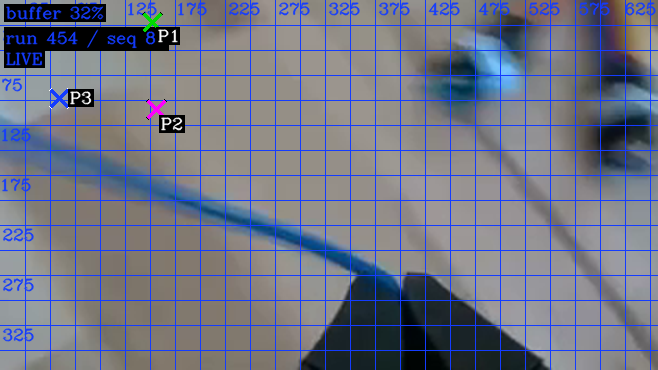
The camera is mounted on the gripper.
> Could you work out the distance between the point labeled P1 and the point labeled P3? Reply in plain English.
Best guess: 1.4 inches.
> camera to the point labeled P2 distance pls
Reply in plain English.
It's 7.3 inches away.
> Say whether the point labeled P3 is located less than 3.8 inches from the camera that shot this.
no
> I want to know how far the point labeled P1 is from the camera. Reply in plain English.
Its depth is about 7.7 inches.
